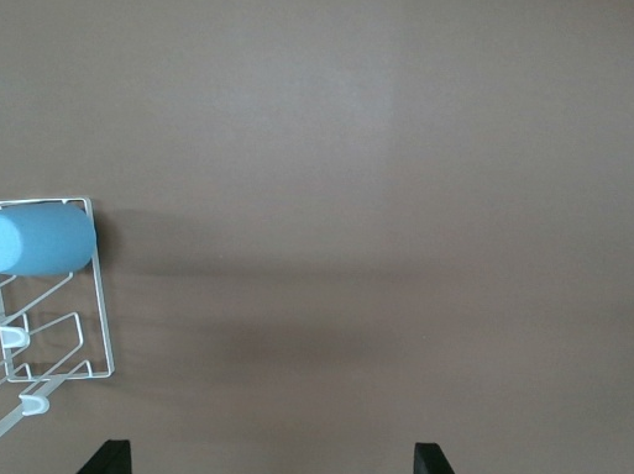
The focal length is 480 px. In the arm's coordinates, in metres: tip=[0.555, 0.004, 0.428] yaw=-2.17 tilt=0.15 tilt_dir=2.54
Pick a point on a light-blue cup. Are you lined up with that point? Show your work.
Light-blue cup: at (42, 238)
Spot straight below the gripper: (296, 237)
Offset right in the picture ≈ -0.237 m
Offset up in the picture ≈ 0.026 m
Picture right, in the arm's axes = (cos(yaw), sin(yaw)) = (cos(-2.17), sin(-2.17)) = (-0.564, -0.826)
Picture up, in the arm's axes = (-sin(yaw), cos(yaw)) = (0.826, -0.564)
Move = offset right * picture right + offset up * picture up = -0.237 * (-0.564, -0.826) + 0.026 * (0.826, -0.564) = (0.155, 0.181) m
Target = tip + move = (0.555, 0.004) + (0.155, 0.181) = (0.710, 0.185) m
Distance to move = sqrt(0.155^2 + 0.181^2) = 0.238 m
Lined up (within 0.02 m)? 0.238 >= 0.02, so no
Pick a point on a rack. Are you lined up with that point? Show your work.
Rack: at (17, 332)
Spot straight below the gripper: (296, 237)
Offset right in the picture ≈ -0.258 m
Offset up in the picture ≈ -0.058 m
Picture right, in the arm's axes = (cos(yaw), sin(yaw)) = (cos(-2.17), sin(-2.17)) = (-0.564, -0.826)
Picture up, in the arm's axes = (-sin(yaw), cos(yaw)) = (0.826, -0.564)
Move = offset right * picture right + offset up * picture up = -0.258 * (-0.564, -0.826) + (-0.058) * (0.826, -0.564) = (0.098, 0.246) m
Target = tip + move = (0.555, 0.004) + (0.098, 0.246) = (0.653, 0.250) m
Distance to move = sqrt(0.098^2 + 0.246^2) = 0.265 m
Lined up (within 0.02 m)? 0.265 >= 0.02, so no
